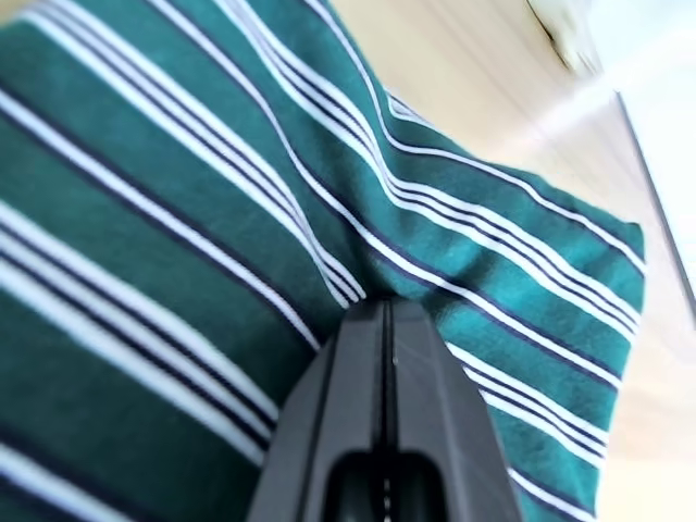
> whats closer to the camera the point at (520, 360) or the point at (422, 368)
the point at (422, 368)
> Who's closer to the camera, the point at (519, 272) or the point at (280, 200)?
the point at (280, 200)
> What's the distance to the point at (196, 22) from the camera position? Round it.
8 centimetres
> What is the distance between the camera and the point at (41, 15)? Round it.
6 centimetres
